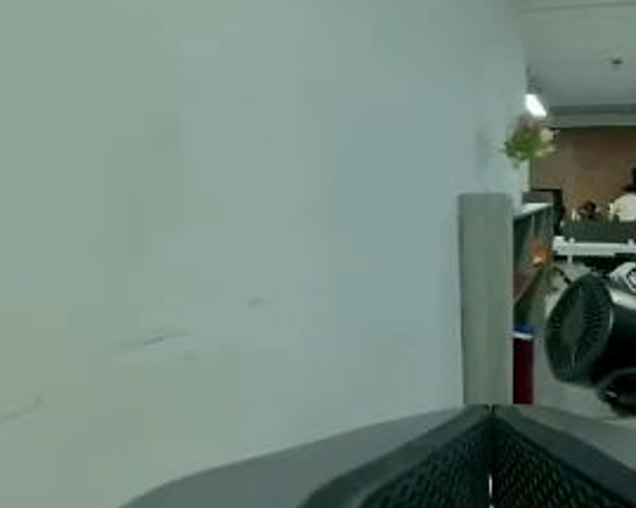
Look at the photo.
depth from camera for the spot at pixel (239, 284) ~37.4 centimetres
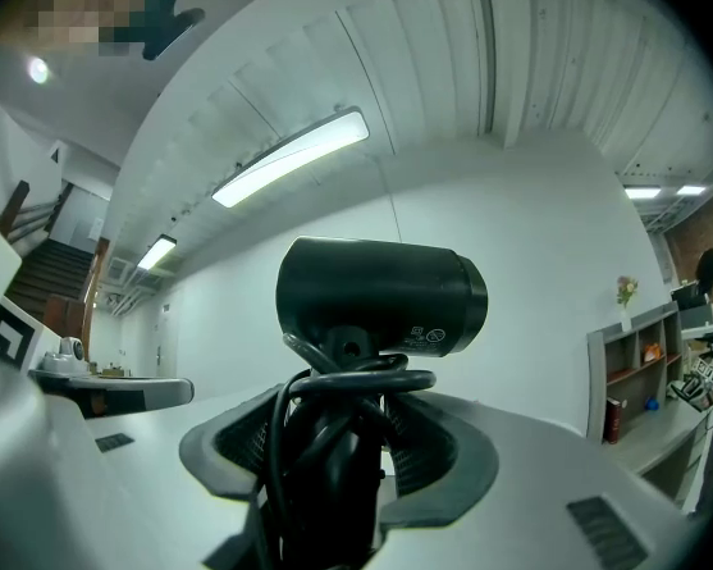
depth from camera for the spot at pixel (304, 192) ~168.2 centimetres
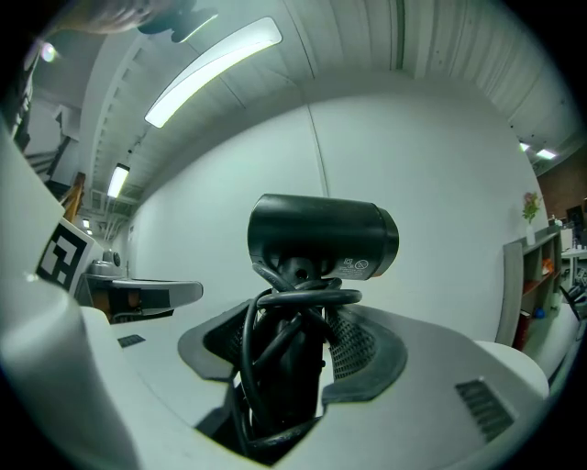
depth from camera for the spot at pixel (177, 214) ~112.1 centimetres
